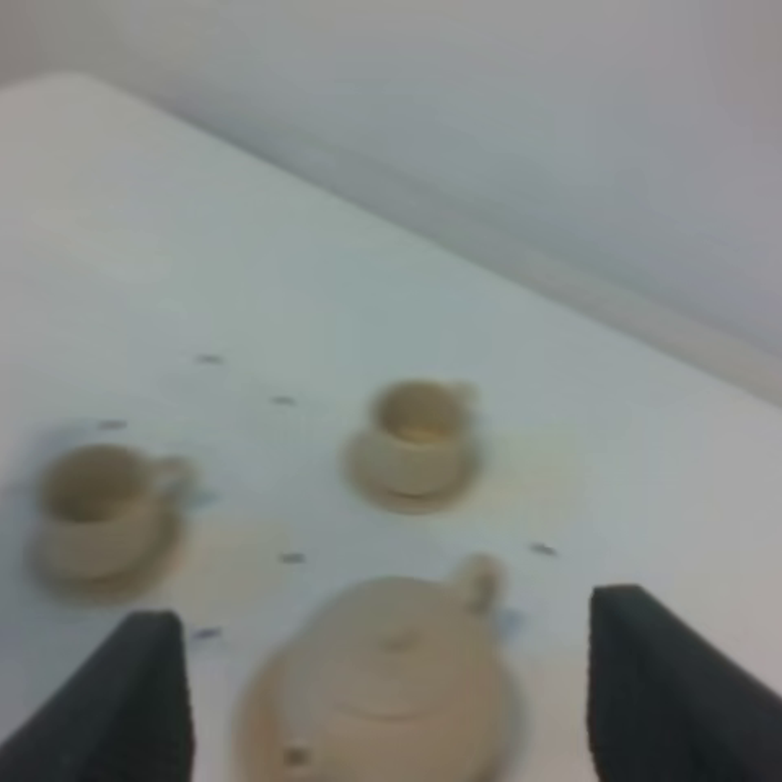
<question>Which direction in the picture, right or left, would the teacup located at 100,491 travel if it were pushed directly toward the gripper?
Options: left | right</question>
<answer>right</answer>
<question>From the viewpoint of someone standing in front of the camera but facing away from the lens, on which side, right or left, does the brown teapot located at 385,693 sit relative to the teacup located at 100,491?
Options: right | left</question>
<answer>right</answer>
